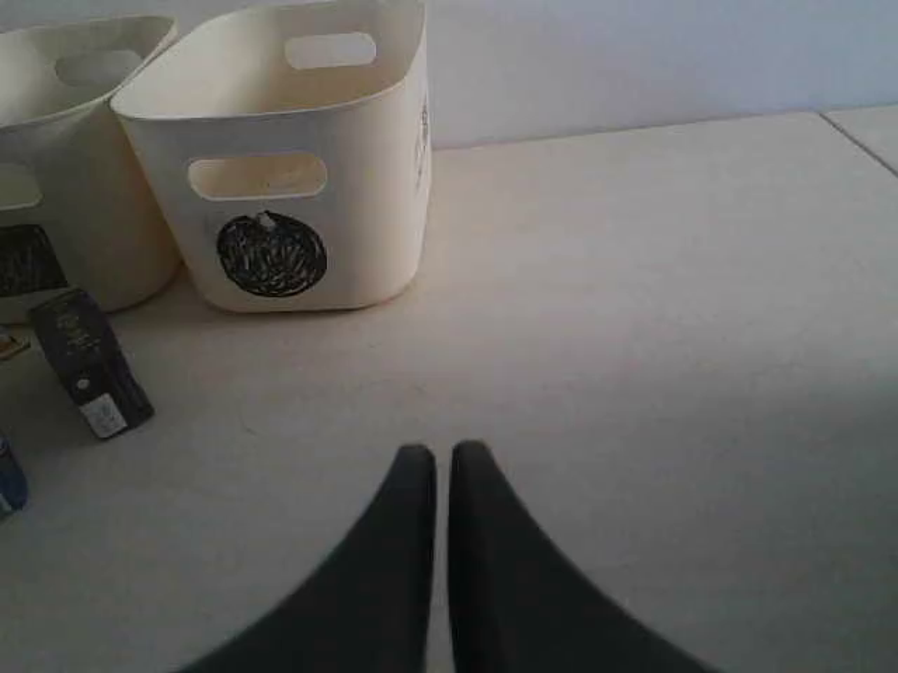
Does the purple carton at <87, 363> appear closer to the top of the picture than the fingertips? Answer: yes
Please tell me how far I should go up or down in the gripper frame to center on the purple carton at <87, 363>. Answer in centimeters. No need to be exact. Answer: down 9 centimeters
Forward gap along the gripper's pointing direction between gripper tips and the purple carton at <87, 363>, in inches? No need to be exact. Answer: 9 inches
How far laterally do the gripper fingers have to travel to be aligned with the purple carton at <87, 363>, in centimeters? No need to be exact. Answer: left 19 centimeters
